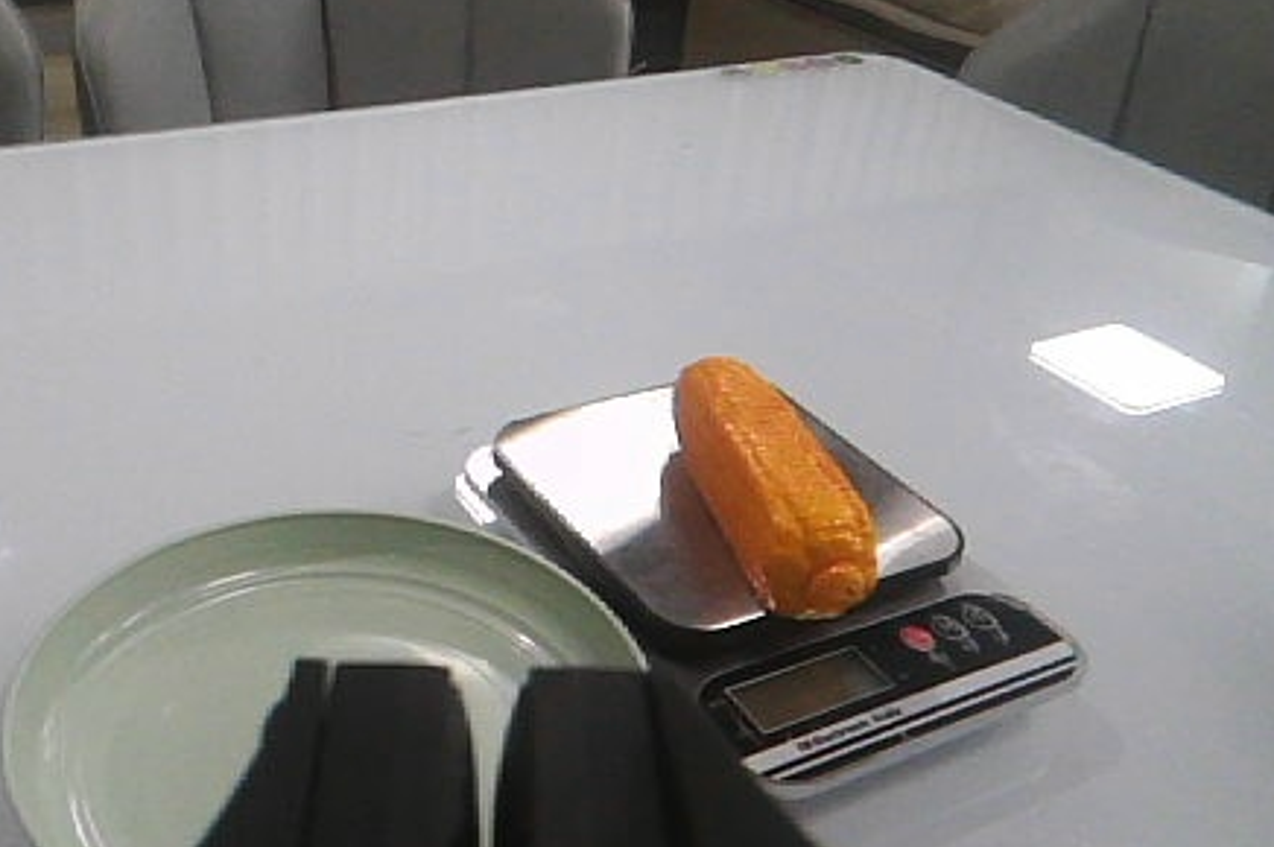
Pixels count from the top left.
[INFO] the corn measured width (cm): 4
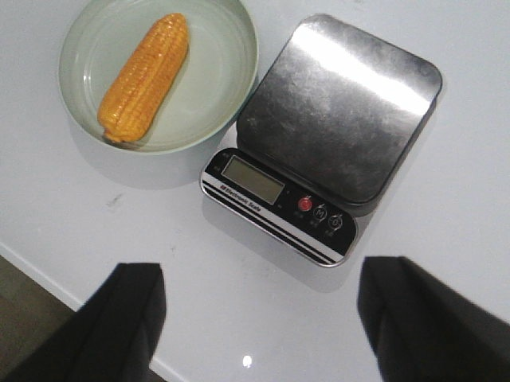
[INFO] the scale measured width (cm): 14
